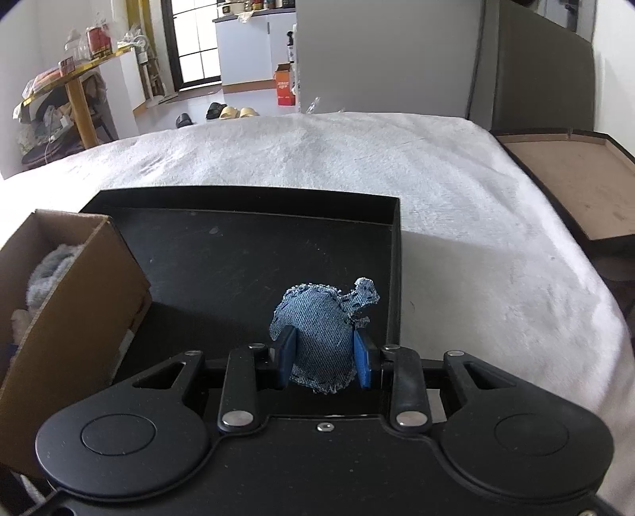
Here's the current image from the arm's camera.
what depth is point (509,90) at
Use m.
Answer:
0.471
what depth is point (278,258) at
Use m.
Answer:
0.255
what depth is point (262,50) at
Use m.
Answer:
1.939
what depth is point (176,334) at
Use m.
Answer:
0.204
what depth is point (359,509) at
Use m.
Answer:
0.034
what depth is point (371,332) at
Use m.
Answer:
0.204
